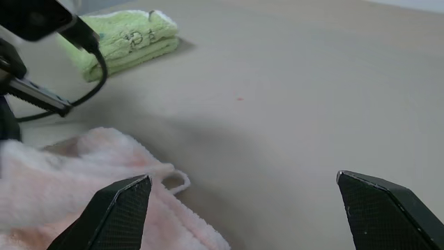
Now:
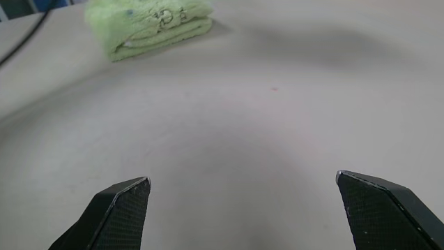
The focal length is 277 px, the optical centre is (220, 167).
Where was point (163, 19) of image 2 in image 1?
[133, 41]
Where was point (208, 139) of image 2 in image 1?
[184, 145]
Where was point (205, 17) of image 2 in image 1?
[173, 37]
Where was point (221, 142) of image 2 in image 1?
[196, 146]
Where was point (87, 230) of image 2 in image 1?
on the gripper
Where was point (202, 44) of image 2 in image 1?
[171, 61]
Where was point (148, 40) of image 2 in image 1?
[120, 60]
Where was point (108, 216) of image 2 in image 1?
on the gripper
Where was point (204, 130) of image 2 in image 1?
[180, 137]
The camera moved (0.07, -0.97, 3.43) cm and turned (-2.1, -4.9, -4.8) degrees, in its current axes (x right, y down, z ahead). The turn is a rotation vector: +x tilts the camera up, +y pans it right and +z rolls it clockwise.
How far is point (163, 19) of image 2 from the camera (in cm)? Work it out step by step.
Same point in image 1: (133, 41)
Lens distortion: small
With the camera's turn undone = (133, 41) rotated by (2.1, 4.9, 4.8) degrees = (168, 26)
Disparity in y = 26 - 19 = 7 px, too small to triangulate
Estimated depth ≈ 36.7 cm
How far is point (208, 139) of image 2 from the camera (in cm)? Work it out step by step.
Same point in image 1: (184, 145)
Lens distortion: small
With the camera's turn undone = (184, 145) rotated by (2.1, 4.9, 4.8) degrees = (210, 133)
Disparity in y = 133 - 139 = -6 px, too small to triangulate
Estimated depth ≈ 24.4 cm
